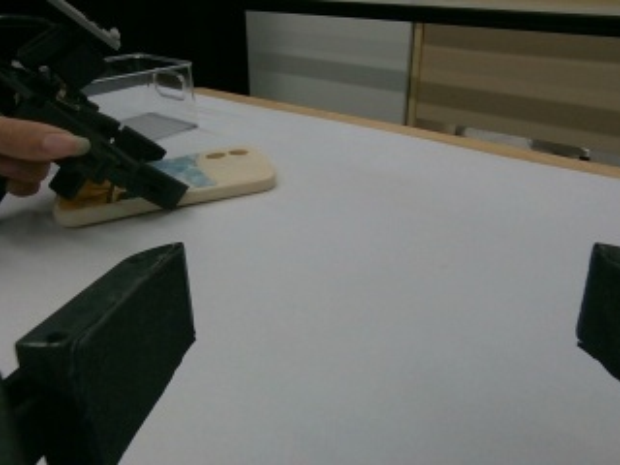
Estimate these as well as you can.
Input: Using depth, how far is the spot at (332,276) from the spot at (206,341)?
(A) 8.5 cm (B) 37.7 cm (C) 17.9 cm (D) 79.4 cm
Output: (A) 8.5 cm
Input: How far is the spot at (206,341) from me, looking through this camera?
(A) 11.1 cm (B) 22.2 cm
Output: (B) 22.2 cm
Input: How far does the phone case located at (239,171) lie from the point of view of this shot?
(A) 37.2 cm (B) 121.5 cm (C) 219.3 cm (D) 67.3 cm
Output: (A) 37.2 cm
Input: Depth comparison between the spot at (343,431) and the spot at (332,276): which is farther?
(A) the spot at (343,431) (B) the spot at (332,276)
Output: (B) the spot at (332,276)
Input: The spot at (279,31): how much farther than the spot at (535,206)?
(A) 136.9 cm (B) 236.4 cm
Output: (A) 136.9 cm
